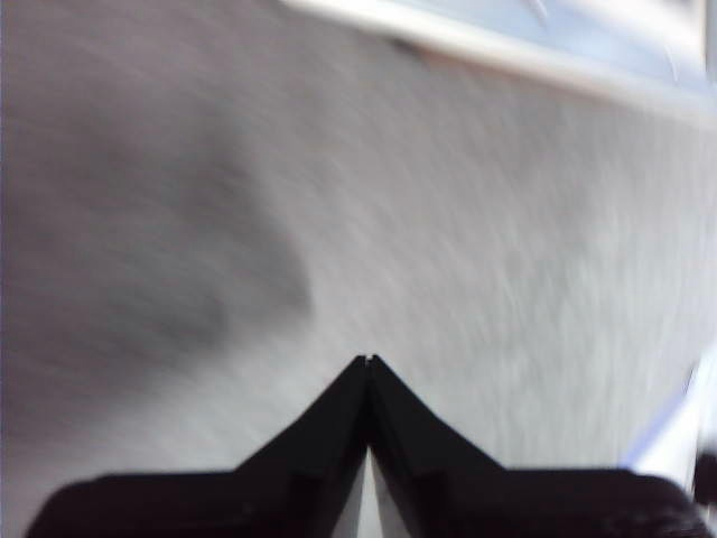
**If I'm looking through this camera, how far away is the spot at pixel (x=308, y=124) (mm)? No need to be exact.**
150 millimetres

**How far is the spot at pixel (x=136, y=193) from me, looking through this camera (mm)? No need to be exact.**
118 millimetres

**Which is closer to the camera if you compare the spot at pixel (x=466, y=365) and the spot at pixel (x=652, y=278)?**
The spot at pixel (x=466, y=365)

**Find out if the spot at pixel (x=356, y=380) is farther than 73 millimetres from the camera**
Yes

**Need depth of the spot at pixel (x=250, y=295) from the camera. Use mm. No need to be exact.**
141 millimetres

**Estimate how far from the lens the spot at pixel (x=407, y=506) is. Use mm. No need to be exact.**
77 millimetres

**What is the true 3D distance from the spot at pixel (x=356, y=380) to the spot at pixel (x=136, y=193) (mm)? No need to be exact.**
67 millimetres

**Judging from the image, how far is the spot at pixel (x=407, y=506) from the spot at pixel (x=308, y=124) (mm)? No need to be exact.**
110 millimetres

